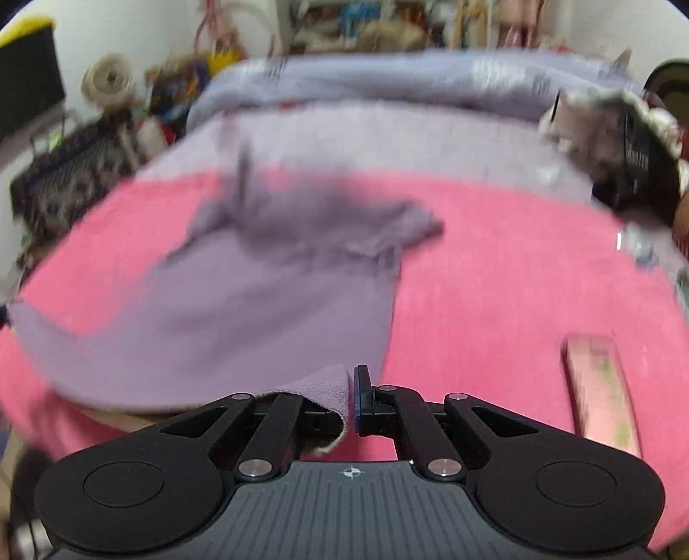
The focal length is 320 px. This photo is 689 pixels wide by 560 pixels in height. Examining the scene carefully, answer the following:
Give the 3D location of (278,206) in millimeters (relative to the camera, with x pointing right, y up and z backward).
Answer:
(-111, 135, -467)

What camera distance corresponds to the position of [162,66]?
1500 mm

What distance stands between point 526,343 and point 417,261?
167 millimetres

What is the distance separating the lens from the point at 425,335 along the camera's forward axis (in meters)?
0.32

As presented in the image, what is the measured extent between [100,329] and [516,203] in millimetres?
680

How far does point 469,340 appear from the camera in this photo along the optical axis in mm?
309

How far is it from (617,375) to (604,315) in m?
0.10

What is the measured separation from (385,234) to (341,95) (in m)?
0.77

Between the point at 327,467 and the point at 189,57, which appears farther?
the point at 189,57

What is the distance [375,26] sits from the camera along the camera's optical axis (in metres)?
1.34

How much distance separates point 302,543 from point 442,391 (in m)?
0.25

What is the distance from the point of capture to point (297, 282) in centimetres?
37.1

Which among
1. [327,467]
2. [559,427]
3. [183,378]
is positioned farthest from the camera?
[183,378]

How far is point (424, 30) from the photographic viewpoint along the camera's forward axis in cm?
169.1

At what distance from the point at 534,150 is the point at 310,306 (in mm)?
739

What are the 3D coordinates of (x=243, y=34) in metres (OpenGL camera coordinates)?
(-0.835, 2.008, -1.764)

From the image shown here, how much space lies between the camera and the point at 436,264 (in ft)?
1.28

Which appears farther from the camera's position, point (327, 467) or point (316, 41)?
point (316, 41)

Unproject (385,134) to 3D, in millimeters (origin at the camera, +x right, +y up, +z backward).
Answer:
(83, 396, -724)

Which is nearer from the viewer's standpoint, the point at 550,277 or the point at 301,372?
the point at 301,372

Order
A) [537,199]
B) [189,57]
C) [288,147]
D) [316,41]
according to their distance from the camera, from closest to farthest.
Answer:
[537,199] < [288,147] < [189,57] < [316,41]

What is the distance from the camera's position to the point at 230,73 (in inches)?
36.45

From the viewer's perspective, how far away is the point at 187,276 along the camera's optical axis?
38.5 cm
